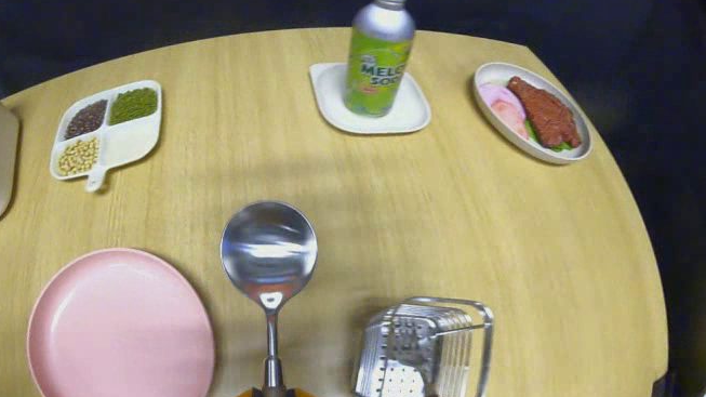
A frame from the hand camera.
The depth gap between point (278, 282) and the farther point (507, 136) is 27.9 cm.
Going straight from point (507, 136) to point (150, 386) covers 50.9 cm.
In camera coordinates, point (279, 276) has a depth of 14.5 cm.
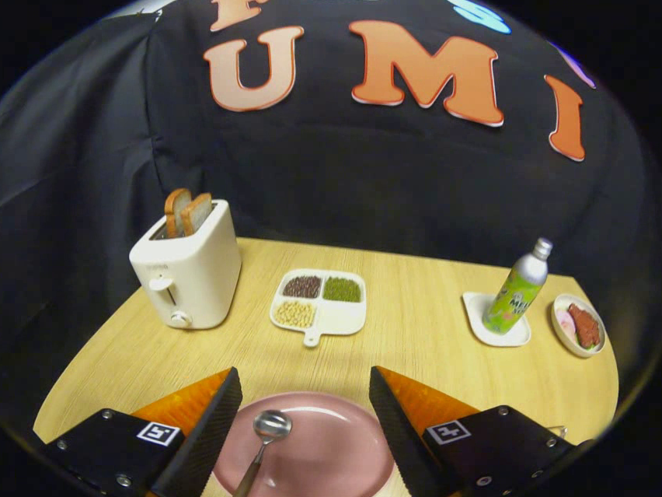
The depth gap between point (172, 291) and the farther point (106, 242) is 25.1 cm.
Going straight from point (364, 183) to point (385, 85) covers 29.5 cm.
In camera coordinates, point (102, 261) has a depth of 54.6 cm.
